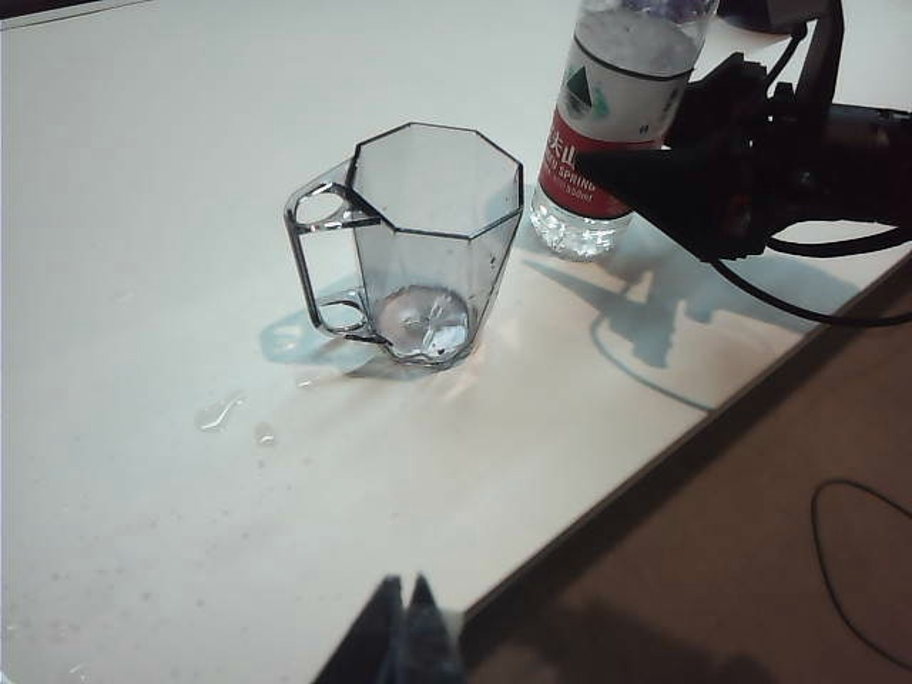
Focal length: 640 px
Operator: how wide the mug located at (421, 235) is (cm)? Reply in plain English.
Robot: The true width of the mug located at (421, 235) is 10.1 centimeters.
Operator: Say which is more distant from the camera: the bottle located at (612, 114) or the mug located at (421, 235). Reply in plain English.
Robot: Of the bottle located at (612, 114) and the mug located at (421, 235), the one farther from the camera is the bottle.
